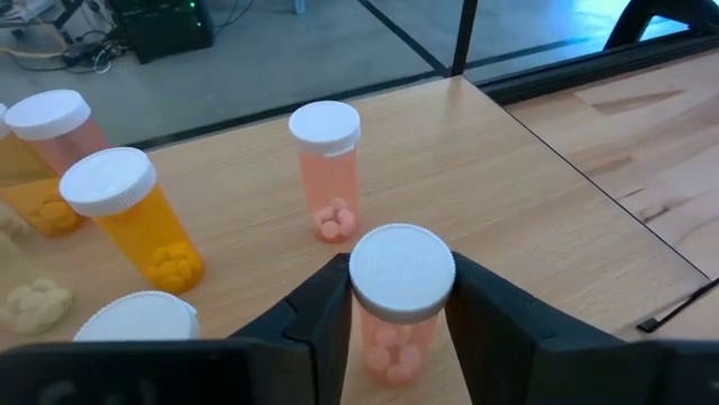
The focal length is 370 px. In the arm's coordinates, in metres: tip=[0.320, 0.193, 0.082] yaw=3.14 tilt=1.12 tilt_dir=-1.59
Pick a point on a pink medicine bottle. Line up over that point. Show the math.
Pink medicine bottle: at (396, 309)
Where the gripper would land: (396, 269)
Gap right in the image ≈ -0.002 m
Gap up in the image ≈ -0.021 m
Image right, in the arm's axes = (cos(yaw), sin(yaw)) = (cos(3.14), sin(3.14)) = (-1.000, 0.002)
Image up, in the arm's axes = (-sin(yaw), cos(yaw)) = (-0.002, -1.000)
Move = gap right × image right + gap up × image up = -0.002 × (-1.000, 0.002) + (-0.021) × (-0.002, -1.000) = (0.002, 0.021) m
Target = tip + move = (0.320, 0.193) + (0.002, 0.021) = (0.322, 0.214) m
Length of the move = √(0.002² + 0.021²) = 0.021 m
Lined up before the move (within 0.02 m)? 0.021 ≥ 0.02, so no
